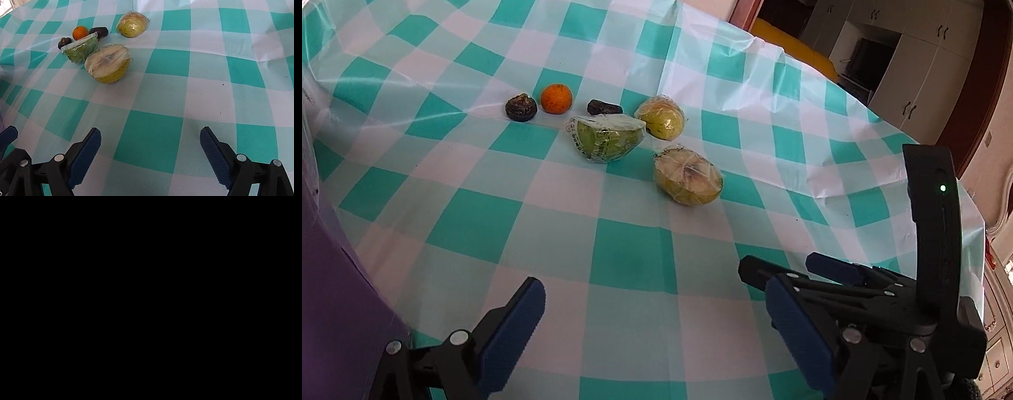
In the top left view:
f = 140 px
| the wrapped yellow half fruit located at 108,65 width estimate | 5.5 centimetres. |
| the dark round fruit located at 64,42 compared to the wrapped yellow half fruit located at 108,65, nearer | The wrapped yellow half fruit. |
| straight-line distance the wrapped yellow-green fruit located at 132,24 to the wrapped yellow half fruit located at 108,65 | 12.4 centimetres. |
